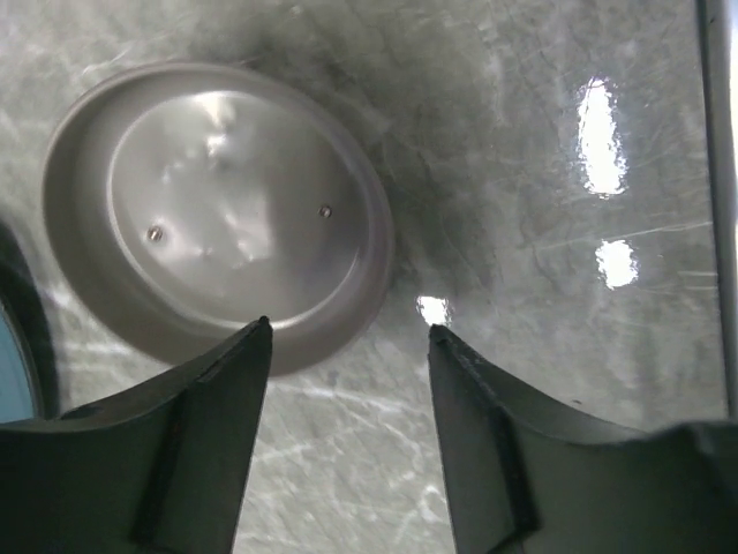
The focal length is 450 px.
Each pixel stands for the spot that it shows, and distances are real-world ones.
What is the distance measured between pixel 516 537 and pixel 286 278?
128 millimetres

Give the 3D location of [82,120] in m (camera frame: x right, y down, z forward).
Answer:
(-0.082, -0.046, 0.129)

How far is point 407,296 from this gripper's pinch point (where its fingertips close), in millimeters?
33

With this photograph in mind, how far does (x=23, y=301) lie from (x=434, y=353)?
0.672 ft

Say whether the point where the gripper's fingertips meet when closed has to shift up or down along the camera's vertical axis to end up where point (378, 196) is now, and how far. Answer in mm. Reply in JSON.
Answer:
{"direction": "up", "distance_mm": 45}

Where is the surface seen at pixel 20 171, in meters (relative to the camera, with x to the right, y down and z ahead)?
(-0.148, -0.046, 0.190)

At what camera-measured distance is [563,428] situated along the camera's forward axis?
6.7cm

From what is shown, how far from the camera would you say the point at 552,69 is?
134 mm

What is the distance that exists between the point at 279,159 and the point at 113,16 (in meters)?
0.08

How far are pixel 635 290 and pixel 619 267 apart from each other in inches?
0.40

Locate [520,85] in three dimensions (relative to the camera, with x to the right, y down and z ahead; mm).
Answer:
(47, -59, 137)

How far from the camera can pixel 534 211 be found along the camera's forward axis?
5.92 inches

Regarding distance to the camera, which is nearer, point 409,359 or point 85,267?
point 85,267

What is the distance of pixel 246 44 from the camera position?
0.15 metres

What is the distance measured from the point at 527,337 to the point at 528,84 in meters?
0.09

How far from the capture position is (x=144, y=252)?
172 mm

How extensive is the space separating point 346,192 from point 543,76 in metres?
0.07

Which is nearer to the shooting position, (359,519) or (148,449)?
(148,449)

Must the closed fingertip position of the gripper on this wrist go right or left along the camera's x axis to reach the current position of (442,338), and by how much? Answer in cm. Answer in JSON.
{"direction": "right", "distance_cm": 2.7}

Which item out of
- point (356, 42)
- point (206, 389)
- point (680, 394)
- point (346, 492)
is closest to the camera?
point (206, 389)

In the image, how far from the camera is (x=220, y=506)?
0.10 metres

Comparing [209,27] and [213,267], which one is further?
[213,267]

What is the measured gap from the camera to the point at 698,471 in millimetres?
33

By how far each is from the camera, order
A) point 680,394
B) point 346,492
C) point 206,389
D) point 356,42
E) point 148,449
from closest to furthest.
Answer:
point 148,449, point 206,389, point 356,42, point 680,394, point 346,492

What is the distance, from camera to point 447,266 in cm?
16.4

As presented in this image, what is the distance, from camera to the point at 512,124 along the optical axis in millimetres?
142

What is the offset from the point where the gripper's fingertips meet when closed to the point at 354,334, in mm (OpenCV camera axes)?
(1, 2, 12)
